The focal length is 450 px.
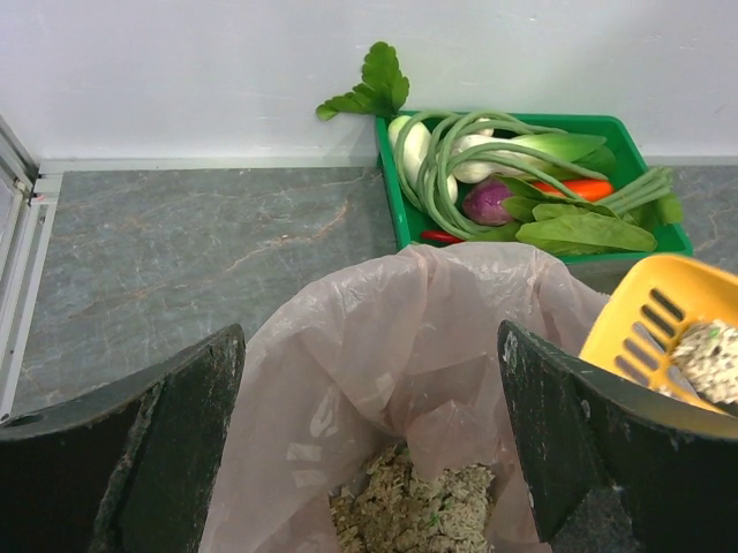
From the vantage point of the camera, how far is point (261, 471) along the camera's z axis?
9.42 inches

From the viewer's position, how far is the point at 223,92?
52.7 cm

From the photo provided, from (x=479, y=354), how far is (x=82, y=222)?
48.4 cm

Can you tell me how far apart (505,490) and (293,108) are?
47.9 centimetres

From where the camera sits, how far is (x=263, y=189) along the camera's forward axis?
576 millimetres

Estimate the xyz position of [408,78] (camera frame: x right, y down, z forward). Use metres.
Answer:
(0.040, -0.243, 0.552)

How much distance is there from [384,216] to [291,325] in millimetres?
396

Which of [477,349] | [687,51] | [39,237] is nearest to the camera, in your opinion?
[477,349]

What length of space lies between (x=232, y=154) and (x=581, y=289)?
0.497 metres

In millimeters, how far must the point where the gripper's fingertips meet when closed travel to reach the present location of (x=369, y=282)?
75

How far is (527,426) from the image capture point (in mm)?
121

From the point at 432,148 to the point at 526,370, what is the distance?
17.88 inches

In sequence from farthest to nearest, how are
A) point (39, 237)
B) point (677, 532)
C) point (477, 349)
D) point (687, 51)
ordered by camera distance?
point (687, 51)
point (39, 237)
point (477, 349)
point (677, 532)

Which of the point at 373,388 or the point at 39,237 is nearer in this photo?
the point at 373,388

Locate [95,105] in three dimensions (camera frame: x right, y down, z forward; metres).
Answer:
(-0.323, -0.198, 0.514)

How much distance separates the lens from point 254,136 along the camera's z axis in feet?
1.926

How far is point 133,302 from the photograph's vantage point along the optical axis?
0.478m

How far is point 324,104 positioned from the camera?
1.850 ft

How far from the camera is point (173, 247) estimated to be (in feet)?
1.697

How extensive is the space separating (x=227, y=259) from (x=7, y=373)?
0.237 m

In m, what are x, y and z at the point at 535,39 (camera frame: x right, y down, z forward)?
(0.189, -0.283, 0.533)

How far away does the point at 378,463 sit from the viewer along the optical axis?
1.348ft

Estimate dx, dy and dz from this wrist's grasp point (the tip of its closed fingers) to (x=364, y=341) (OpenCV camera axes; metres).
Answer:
(-0.004, 0.014, 0.090)

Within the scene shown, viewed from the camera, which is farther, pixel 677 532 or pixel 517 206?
pixel 517 206

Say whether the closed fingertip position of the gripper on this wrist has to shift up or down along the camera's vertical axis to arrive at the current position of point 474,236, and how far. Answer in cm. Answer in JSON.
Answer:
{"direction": "up", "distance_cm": 6.7}

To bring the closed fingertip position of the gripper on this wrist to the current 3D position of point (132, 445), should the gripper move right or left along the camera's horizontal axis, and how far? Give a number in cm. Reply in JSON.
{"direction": "left", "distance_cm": 4.2}

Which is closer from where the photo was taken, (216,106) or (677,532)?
(677,532)
